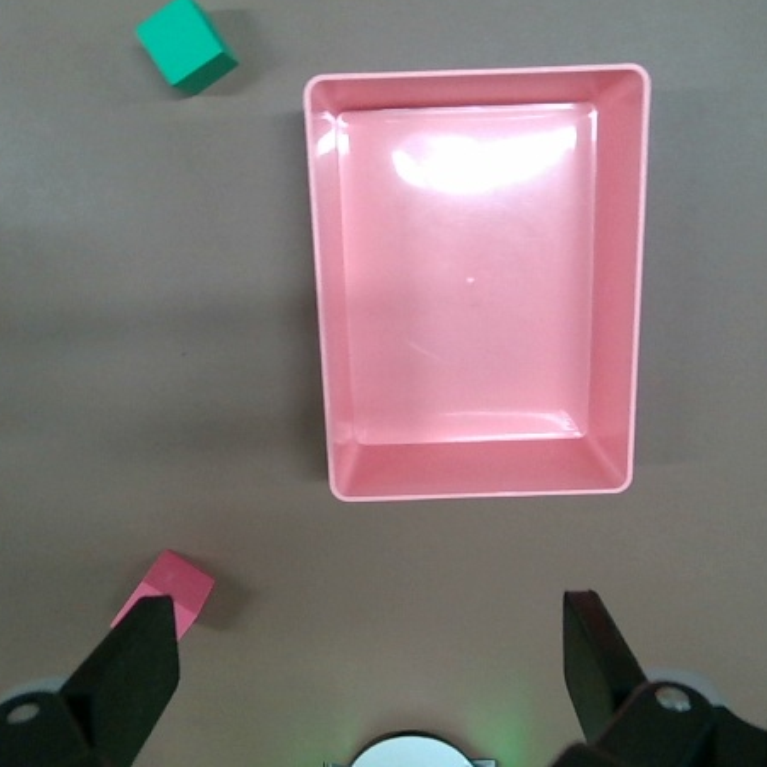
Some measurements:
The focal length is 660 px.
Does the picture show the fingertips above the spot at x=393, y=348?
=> No.
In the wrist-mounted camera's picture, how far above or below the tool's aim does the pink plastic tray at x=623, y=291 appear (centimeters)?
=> Looks like 7.3 cm up.
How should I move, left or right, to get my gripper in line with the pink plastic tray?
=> Right.
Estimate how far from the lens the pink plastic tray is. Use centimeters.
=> Its depth is about 51.4 cm.
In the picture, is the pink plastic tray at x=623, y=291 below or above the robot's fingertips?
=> In the picture, the pink plastic tray at x=623, y=291 is above the robot's fingertips.
